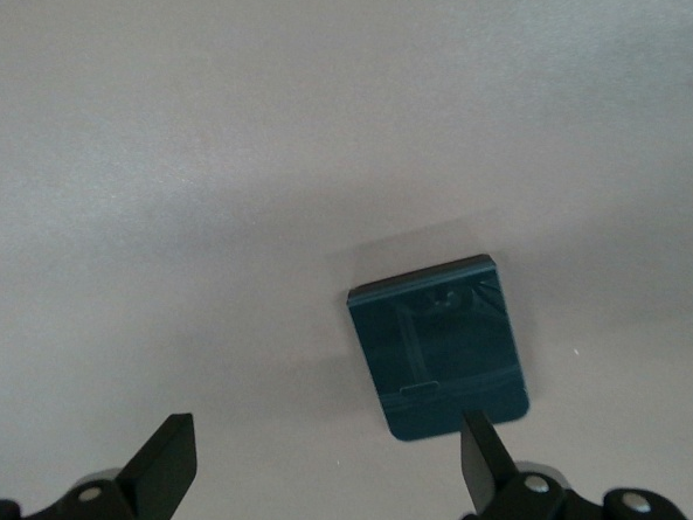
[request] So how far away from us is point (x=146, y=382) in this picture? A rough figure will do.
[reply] About 261 mm.
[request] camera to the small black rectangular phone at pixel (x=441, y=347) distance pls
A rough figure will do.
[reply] About 213 mm.
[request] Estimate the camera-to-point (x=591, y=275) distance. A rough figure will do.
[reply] About 210 mm.
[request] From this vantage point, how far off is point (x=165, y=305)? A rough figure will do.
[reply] About 245 mm.
